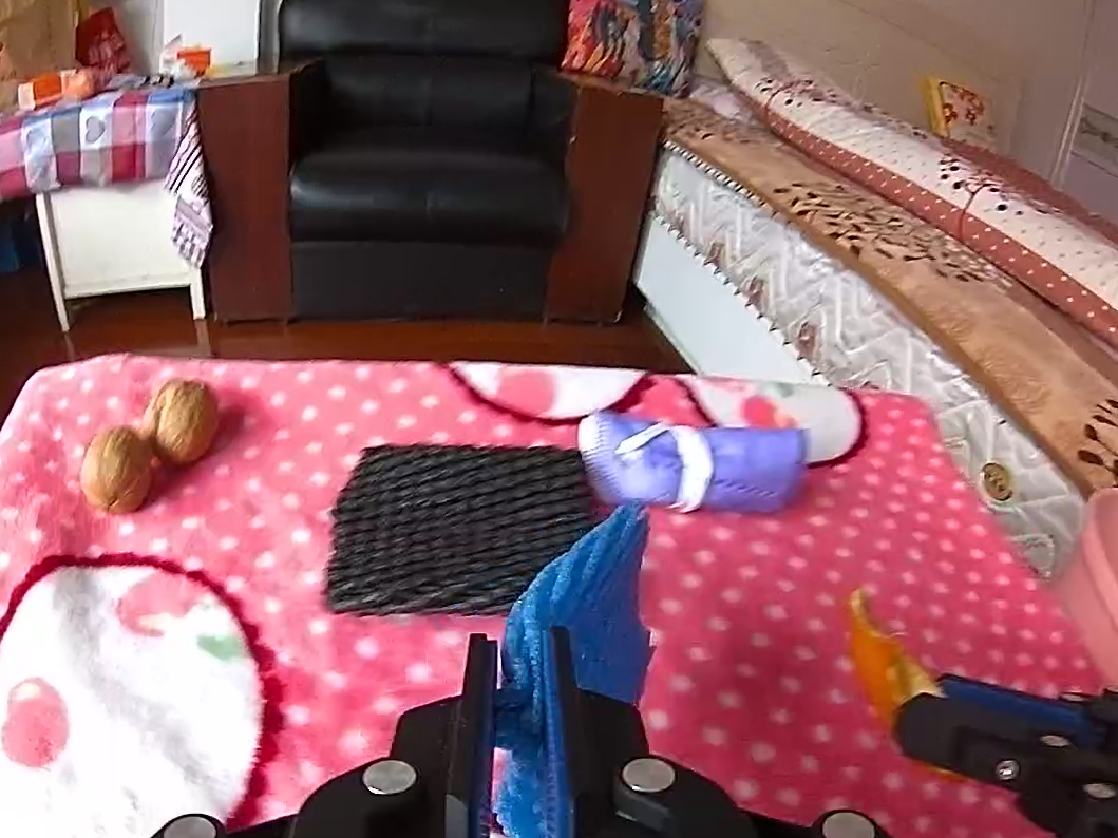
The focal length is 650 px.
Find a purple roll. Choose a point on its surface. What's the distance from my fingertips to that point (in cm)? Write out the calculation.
Where the fingertips would meet: pixel (516, 653), depth ≈ 13.1 cm
Purple roll: pixel (633, 461), depth ≈ 26.6 cm
Ahead = object depth - fingertip depth = 26.6 - 13.1 = 13.5 cm
Right of the fingertips ≈ 4.8 cm
Down from the fingertips ≈ -4.4 cm
Straight-line distance = sqrt(ahead^2 + right^2 + down^2) = sqrt(13.5^2 + 4.8^2 + (-4.4)^2) = 15.0 cm
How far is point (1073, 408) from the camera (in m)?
0.45
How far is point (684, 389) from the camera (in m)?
0.33
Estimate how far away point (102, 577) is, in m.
0.21
